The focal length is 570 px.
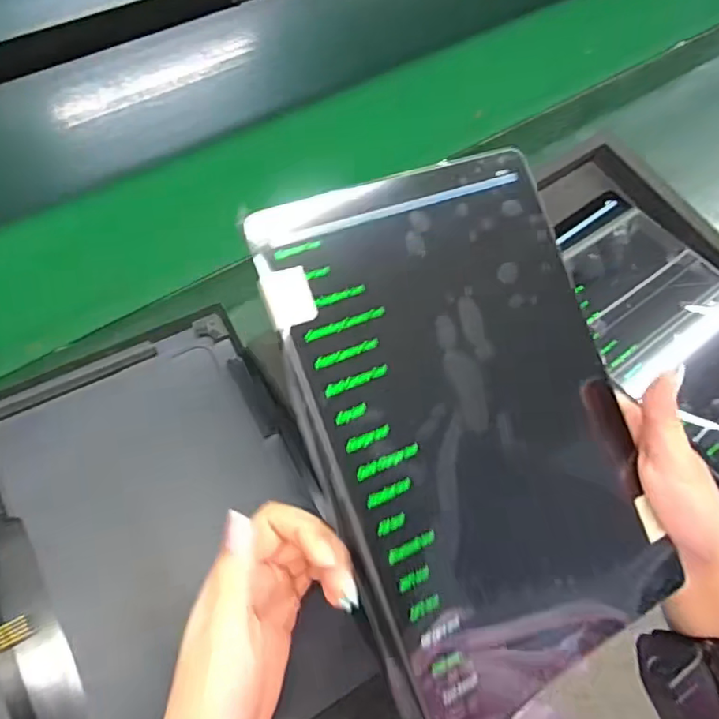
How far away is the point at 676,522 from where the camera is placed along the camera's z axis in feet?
1.052

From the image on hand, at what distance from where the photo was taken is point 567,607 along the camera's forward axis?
292 millimetres

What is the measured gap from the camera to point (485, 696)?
26.7cm

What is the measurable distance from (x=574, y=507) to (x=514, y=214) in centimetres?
15.8

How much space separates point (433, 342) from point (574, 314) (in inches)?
3.55

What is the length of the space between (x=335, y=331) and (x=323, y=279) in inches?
0.99

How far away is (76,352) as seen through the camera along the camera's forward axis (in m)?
0.422

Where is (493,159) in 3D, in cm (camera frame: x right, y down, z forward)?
(7.2, -10.8, 31.2)

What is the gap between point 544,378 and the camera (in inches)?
12.02

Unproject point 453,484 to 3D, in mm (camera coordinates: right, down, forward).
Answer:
(44, 60, 278)

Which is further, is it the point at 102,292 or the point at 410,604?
the point at 102,292

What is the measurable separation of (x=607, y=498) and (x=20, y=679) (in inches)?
13.81

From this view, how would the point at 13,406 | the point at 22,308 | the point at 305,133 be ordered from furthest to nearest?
the point at 305,133
the point at 22,308
the point at 13,406

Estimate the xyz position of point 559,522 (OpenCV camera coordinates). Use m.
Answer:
(0.101, 0.083, 0.300)

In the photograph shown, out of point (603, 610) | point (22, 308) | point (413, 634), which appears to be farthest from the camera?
point (22, 308)

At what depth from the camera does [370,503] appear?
259 mm

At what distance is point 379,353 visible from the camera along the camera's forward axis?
0.896 feet

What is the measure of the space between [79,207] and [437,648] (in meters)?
0.447

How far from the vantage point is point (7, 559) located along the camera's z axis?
349 mm

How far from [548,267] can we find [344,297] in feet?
0.396

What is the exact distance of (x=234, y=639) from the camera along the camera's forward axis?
0.772 ft

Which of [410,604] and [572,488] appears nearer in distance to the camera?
[410,604]

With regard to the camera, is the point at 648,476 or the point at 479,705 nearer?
the point at 479,705
